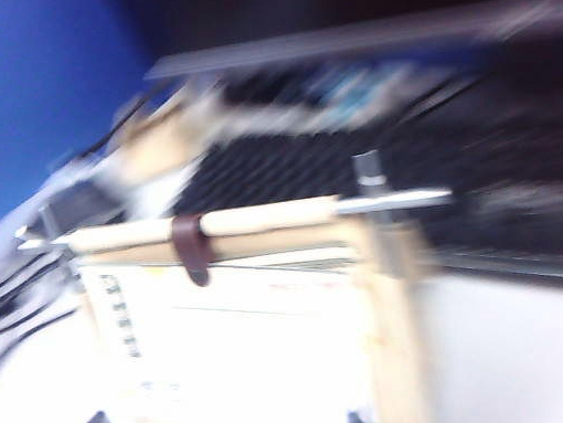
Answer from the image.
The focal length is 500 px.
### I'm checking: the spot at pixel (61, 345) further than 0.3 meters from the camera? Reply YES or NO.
YES

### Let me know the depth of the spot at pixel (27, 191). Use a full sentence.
The depth of the spot at pixel (27, 191) is 62.2 centimeters.

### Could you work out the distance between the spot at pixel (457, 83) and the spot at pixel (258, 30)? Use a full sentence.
Measured point to point, the spot at pixel (457, 83) and the spot at pixel (258, 30) are 20.3 centimeters apart.

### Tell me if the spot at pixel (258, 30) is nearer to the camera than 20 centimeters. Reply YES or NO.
NO

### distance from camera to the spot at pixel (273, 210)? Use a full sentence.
Measured from the camera, the spot at pixel (273, 210) is 24.4 centimeters away.

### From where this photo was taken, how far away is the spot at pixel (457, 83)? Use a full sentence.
In this image, the depth of the spot at pixel (457, 83) is roughly 47.8 centimeters.

